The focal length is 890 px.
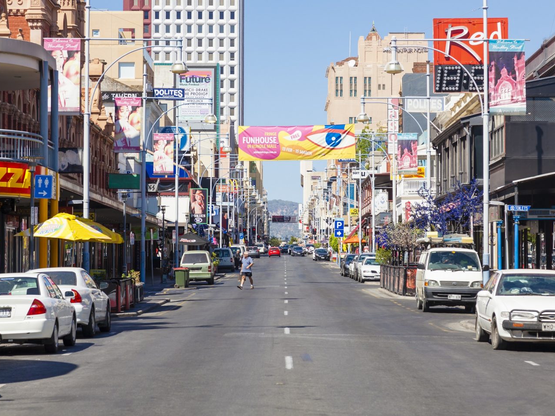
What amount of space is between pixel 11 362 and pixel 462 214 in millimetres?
26995

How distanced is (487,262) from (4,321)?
619 inches

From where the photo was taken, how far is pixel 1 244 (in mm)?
33562

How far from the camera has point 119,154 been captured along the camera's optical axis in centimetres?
5859

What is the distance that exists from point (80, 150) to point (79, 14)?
19.2 meters

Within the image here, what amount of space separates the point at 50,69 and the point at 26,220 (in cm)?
986

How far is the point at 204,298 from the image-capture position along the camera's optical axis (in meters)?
36.8

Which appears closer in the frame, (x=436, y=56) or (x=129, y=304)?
(x=129, y=304)

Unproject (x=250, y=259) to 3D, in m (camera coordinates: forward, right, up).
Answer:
(43.01, -1.31, -2.49)

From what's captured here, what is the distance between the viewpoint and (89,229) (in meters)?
26.8

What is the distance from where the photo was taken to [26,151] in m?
27.9

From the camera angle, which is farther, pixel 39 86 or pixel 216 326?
pixel 39 86

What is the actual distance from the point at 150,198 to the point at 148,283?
93.4 ft

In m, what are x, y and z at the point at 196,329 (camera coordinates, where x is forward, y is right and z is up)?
(21.72, -1.99, -2.97)

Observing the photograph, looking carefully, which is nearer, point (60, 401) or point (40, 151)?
point (60, 401)

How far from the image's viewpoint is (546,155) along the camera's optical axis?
36.0 metres

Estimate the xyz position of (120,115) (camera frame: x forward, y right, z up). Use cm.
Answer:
(3646, -643, 378)

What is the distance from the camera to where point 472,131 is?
42045 mm

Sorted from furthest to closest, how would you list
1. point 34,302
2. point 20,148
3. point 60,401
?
point 20,148, point 34,302, point 60,401

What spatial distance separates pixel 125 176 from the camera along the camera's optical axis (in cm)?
3815

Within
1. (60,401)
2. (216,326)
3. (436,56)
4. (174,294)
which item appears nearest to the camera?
(60,401)

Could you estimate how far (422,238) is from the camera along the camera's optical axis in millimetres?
36730

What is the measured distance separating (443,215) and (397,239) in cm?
552
